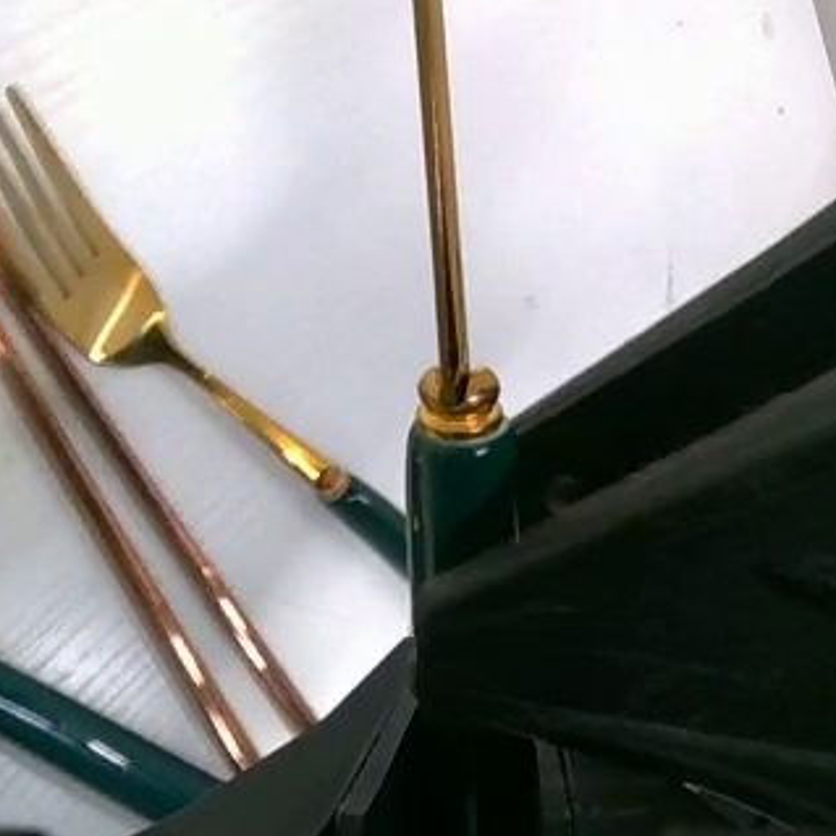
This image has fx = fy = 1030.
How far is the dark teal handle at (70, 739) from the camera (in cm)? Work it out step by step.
Physical size: about 1.2 cm
Endpoints: (56, 765), (88, 708)
Size in pixels = sqrt((88 - 56)^2 + (765 - 708)^2) = 65 px
Depth = focal length * physical size / size in pixels = 1030 * 1.2 / 65 = 19.0 cm
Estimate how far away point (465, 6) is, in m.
0.294
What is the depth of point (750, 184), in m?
0.443
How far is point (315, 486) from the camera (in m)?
0.245
